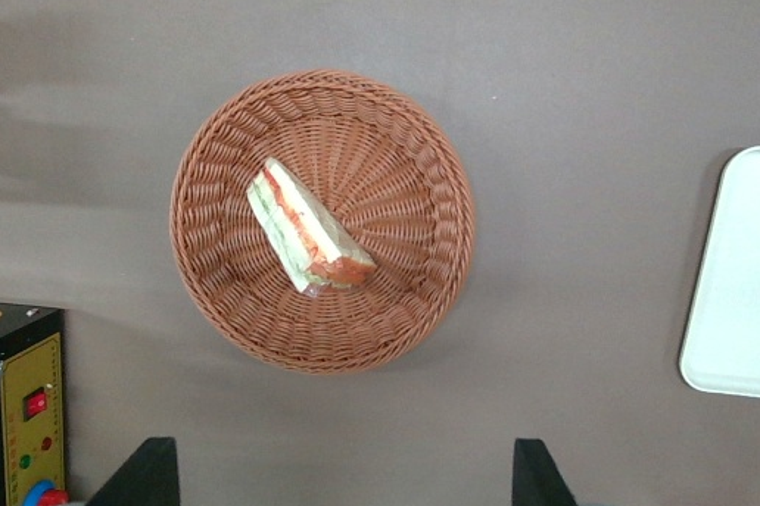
Identify whether the sandwich at (308, 230) is left or right of the gripper in the image. Reply in plain English.
=> Pretty sure it's left.
Tell me the along-axis distance from the gripper's tips to the sandwich at (308, 230). (Unit: cm) Reply in plain English.
=> 34.4 centimeters forward.
How far should the fingers shift up or down, in the wrist frame, to be in line with the sandwich at (308, 230)? (Unit: cm) Reply in plain English.
=> Nudge it 2.6 centimeters up.
